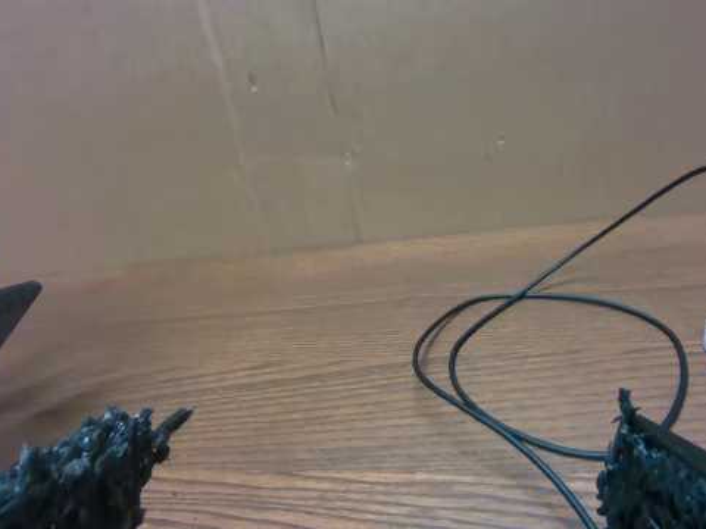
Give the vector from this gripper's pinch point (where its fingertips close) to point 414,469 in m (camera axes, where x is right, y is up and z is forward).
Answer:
(0.034, -0.099, 0.212)

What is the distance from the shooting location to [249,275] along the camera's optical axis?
64.3 centimetres

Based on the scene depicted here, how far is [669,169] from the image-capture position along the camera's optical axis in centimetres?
53.5

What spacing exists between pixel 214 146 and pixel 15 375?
1.143ft

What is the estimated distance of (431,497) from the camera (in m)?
0.287

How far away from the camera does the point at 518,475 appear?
286mm

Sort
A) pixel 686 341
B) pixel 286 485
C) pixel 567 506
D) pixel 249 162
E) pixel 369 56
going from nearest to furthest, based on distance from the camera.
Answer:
pixel 567 506 → pixel 286 485 → pixel 686 341 → pixel 369 56 → pixel 249 162

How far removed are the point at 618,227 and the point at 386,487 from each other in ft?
1.404

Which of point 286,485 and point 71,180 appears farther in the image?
point 71,180

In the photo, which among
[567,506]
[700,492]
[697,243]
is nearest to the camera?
[700,492]

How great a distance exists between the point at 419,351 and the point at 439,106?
0.307 m

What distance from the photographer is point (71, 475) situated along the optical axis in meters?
0.074

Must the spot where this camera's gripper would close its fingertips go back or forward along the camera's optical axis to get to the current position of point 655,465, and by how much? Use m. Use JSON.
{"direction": "back", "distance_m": 0.018}

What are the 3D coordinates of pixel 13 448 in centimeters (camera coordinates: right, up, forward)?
(-28.5, -15.6, 41.8)

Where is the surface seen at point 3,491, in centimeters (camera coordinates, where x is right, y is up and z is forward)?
(-4.5, -2.9, 6.4)

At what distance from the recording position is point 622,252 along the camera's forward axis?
495 mm

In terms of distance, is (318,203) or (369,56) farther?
(318,203)

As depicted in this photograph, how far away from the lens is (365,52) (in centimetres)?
55.5

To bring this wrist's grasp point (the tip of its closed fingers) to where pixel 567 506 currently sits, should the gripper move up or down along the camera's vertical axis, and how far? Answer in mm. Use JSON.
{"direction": "down", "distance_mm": 102}

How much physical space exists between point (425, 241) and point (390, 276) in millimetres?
94

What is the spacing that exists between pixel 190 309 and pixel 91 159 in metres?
0.290

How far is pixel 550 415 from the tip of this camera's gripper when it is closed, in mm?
271

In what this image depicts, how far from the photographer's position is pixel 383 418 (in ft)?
1.164

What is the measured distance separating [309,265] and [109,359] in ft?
0.824

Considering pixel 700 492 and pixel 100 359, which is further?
pixel 100 359

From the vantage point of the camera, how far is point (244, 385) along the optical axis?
0.427m

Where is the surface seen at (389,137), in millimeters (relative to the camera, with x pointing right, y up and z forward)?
(46, 158, 592)
